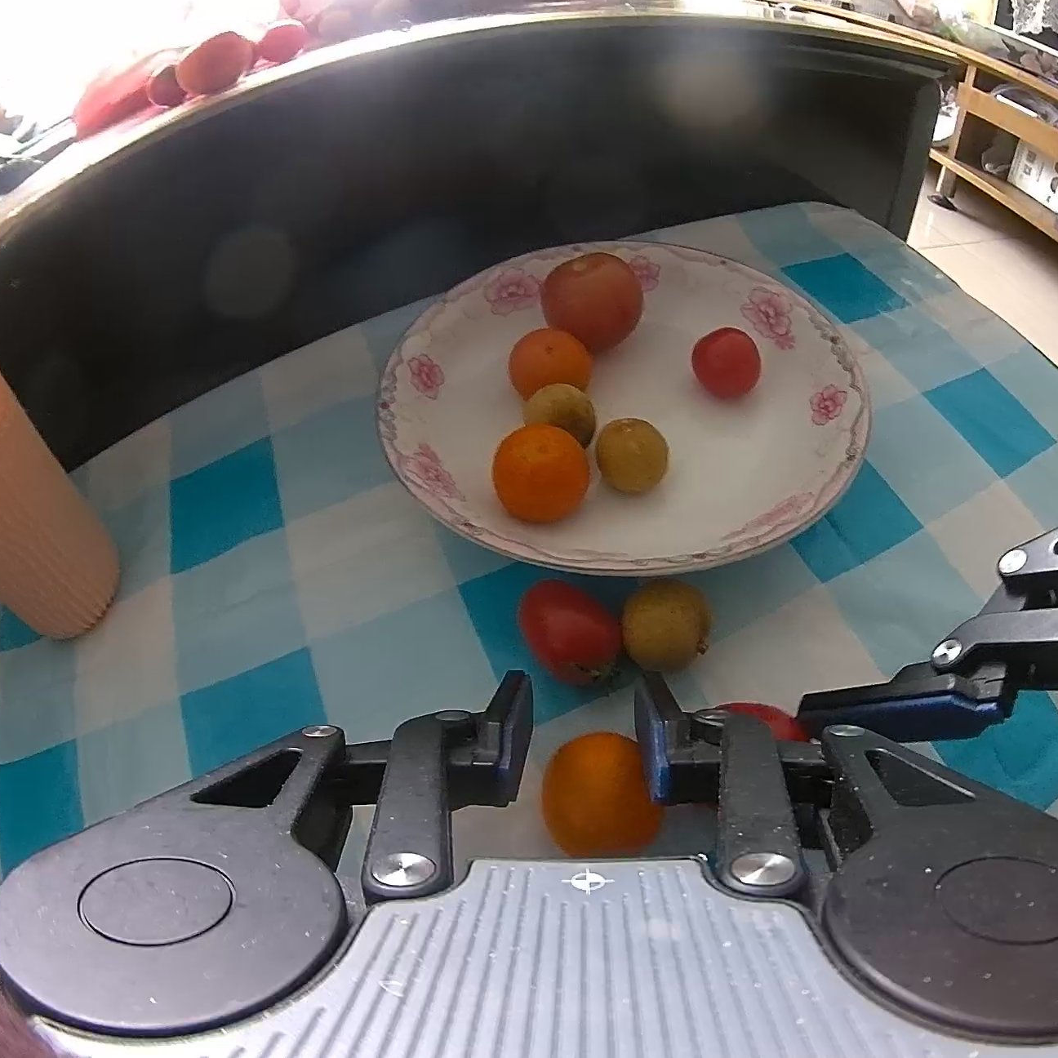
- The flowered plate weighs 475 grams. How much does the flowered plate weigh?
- The flowered plate weighs 475 grams.
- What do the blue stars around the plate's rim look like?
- The plate's rim has pink flowers on it, not blue stars.
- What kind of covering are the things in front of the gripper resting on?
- A checkered cloth
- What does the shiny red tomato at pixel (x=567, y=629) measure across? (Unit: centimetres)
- approximately 3.3 centimeters
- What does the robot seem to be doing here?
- It seems to be moving fruit and tomatoes between the table and a dish.
